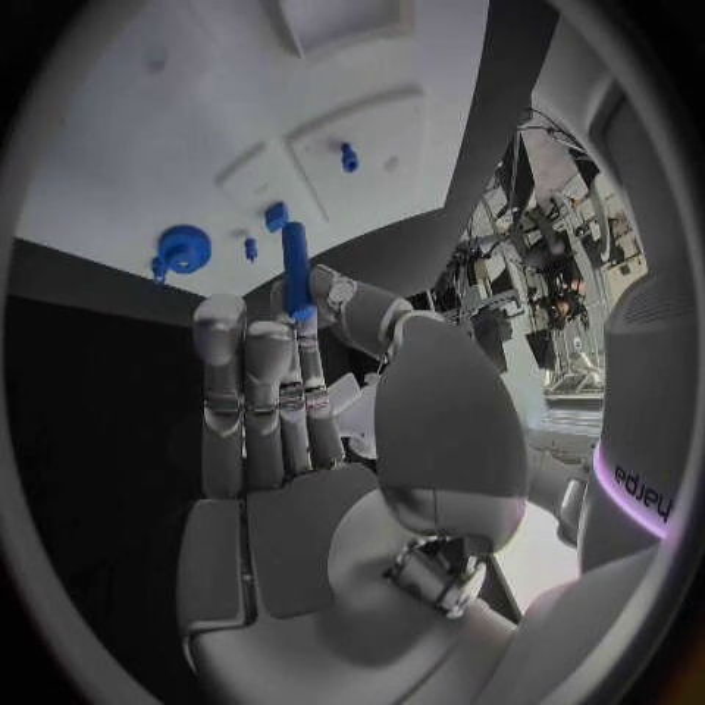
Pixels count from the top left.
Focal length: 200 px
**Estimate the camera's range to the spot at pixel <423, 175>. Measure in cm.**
About 17.8 centimetres from the camera.

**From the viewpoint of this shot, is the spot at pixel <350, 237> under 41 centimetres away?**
yes

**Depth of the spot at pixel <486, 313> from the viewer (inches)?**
Roughly 45.1 inches.

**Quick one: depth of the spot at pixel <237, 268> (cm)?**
Roughly 24.1 centimetres.

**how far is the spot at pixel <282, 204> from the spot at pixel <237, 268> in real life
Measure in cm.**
Approximately 12.1 centimetres.

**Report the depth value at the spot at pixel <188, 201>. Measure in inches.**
About 4.8 inches.

